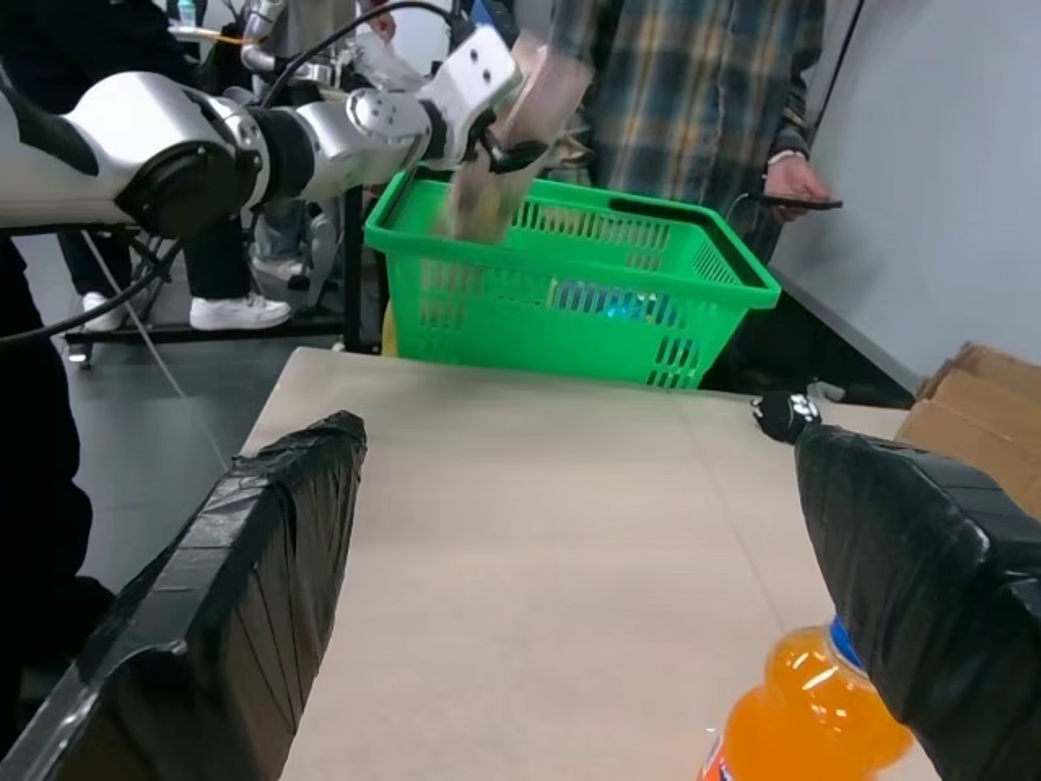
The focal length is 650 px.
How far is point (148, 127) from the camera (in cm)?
31.5
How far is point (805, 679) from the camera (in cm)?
23.8
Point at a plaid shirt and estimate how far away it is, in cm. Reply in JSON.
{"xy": [695, 98], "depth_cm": 92.8}
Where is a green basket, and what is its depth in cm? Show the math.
Pixel: (605, 285)
Edges: (387, 259), (775, 304)
Size in the image = √((775 − 387)² + (304 − 259)²) = 391 px
Physical size ≈ 36.8 cm
Depth = focal length × physical size ÷ size in the image = 650 × 36.8 ÷ 391 = 61.2 cm
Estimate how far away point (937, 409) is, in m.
0.507
